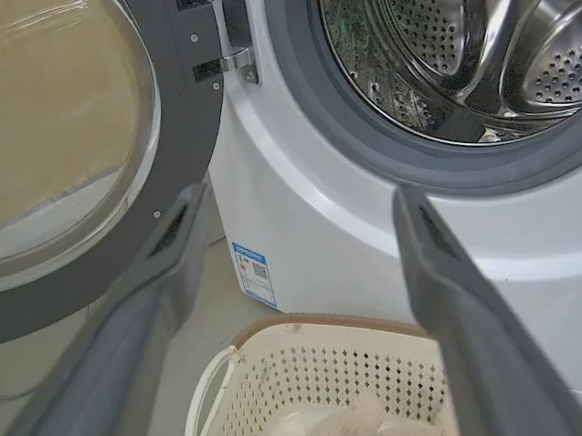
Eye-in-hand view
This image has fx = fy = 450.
**Question:** Work out how far point x=39, y=295 is from the camera's viewpoint. [millimeters]
**Answer:** 464

**Question:** Between point x=122, y=305 and point x=216, y=59, how much farther out is the latter in millimeters?
**Answer:** 385

**Question:** Which sits closer to the camera, point x=570, y=275 or point x=245, y=267, in this frame?
**Answer:** point x=570, y=275

